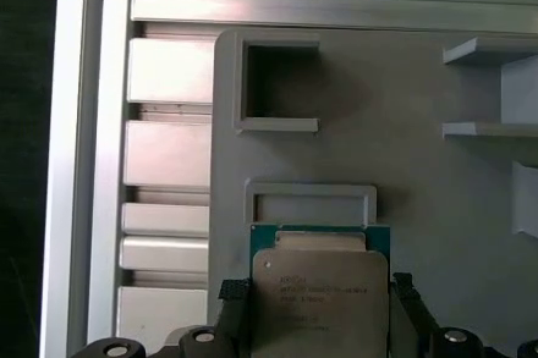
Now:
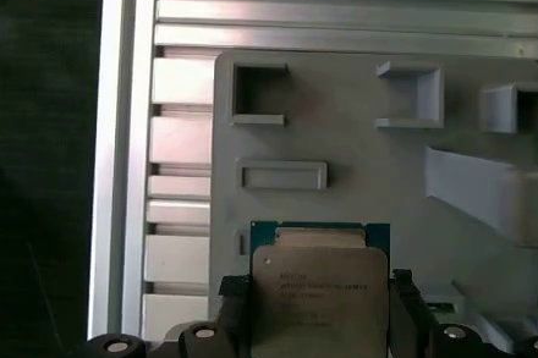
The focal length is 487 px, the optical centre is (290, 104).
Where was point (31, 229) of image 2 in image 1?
[14, 241]
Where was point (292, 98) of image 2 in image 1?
[325, 94]
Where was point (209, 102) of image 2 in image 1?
[207, 100]
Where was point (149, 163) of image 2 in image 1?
[123, 185]
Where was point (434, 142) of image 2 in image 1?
[525, 156]
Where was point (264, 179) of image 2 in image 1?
[287, 210]
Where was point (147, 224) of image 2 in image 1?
[120, 269]
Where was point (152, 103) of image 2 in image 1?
[127, 101]
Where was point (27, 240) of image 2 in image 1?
[10, 253]
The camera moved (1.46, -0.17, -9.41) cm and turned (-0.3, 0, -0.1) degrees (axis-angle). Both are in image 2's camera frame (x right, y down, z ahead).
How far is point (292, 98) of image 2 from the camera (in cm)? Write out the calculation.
In image 1: (325, 94)
Lens distortion: small
Without the rotation = (325, 94) rotated by (0.3, 0, 0.1) degrees = (325, 92)
Disparity in x = 325 - 292 = 33 px
Pixels from centre = 325 - 290 = 35 px
Depth = (focal length · move right - pixels from centre · move ahead) / disparity = (487 · 1.46 - 35 · (-9.41)) / 33 = (711.02 - (-329.35)) / 33 = 1040.37 / 33 = 31.5 cm
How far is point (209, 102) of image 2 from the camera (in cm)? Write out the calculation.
In image 1: (207, 100)
Lens distortion: small
Without the rotation = (207, 100) rotated by (0.3, 0, 0.1) degrees = (207, 97)
Disparity in y = 97 - 102 = -5 px, too small to triangulate
Depth ≈ 32.9 cm
